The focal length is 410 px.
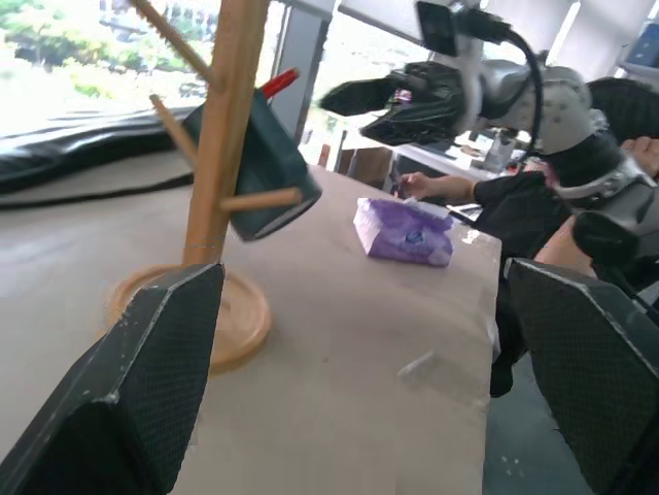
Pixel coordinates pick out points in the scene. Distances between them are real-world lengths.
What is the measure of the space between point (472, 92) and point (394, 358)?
0.227 meters

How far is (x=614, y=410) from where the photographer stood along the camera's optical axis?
0.065 meters

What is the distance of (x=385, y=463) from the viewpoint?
10.13 inches

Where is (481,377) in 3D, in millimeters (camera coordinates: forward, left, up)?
(361, -136, -115)

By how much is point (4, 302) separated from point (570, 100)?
46.5cm

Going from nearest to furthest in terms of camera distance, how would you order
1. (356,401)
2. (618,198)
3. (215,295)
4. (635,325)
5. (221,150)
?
(635,325)
(215,295)
(221,150)
(356,401)
(618,198)

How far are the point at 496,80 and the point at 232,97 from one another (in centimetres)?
22.5

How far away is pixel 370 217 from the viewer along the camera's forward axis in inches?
21.03

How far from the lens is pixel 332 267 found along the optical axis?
18.12 inches

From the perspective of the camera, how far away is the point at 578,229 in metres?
0.389

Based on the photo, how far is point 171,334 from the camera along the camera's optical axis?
71 millimetres

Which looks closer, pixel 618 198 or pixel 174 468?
pixel 174 468

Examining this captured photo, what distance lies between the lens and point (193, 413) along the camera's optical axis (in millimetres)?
80

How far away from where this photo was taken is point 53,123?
1.670 feet

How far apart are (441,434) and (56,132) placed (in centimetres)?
52.5

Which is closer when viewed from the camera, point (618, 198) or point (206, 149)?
point (206, 149)

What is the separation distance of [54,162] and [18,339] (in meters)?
0.268

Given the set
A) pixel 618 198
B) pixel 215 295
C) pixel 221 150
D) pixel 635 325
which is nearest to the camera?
pixel 635 325

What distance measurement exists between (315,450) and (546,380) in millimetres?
201

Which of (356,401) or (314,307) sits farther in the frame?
(314,307)

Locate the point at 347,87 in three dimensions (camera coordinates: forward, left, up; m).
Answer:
(0.355, -0.016, 0.142)

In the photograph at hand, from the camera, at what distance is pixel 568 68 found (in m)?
0.340

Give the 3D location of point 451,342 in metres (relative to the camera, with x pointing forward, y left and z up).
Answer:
(0.397, -0.119, -0.092)
